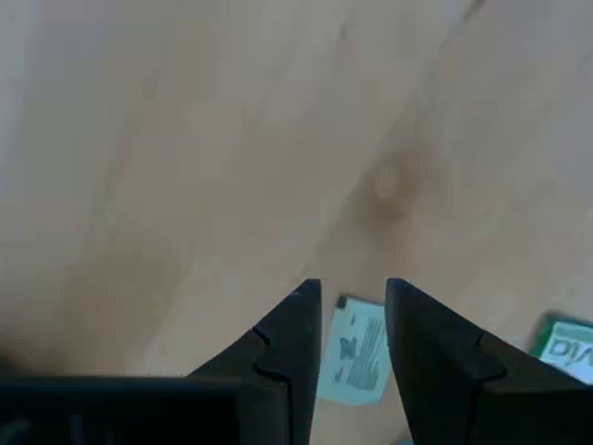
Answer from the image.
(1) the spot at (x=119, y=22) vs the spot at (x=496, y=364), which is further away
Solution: the spot at (x=119, y=22)
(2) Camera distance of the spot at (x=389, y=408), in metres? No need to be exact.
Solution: ~0.21 meters
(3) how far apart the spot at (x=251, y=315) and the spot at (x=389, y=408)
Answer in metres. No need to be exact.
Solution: ~0.09 meters
